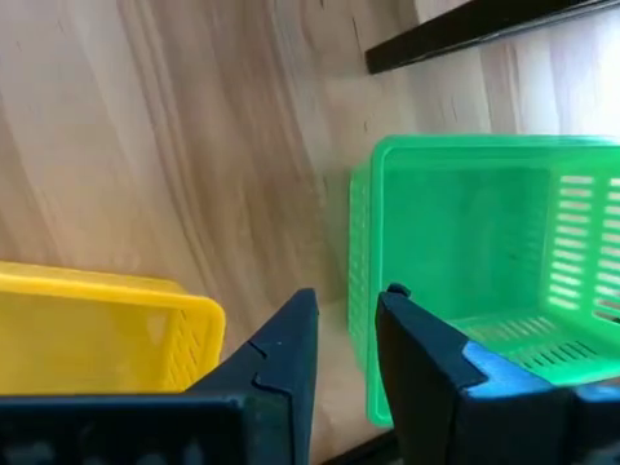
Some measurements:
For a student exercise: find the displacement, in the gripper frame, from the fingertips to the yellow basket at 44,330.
4.9 inches to the left, 1.7 inches down and 2.2 inches forward
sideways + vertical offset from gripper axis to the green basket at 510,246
4.1 inches to the right and 1.4 inches down
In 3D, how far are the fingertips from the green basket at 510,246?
6.7 inches
